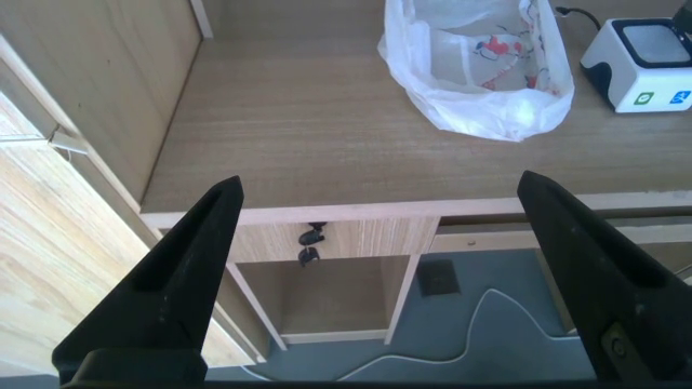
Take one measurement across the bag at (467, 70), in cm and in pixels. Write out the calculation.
Physical size ≈ 21.9 cm
Opposite edges: (389, 70), (570, 70)
Apparent size = 570 − 389 = 181 px
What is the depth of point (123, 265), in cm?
42.2
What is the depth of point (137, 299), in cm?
7.4
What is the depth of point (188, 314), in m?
0.086
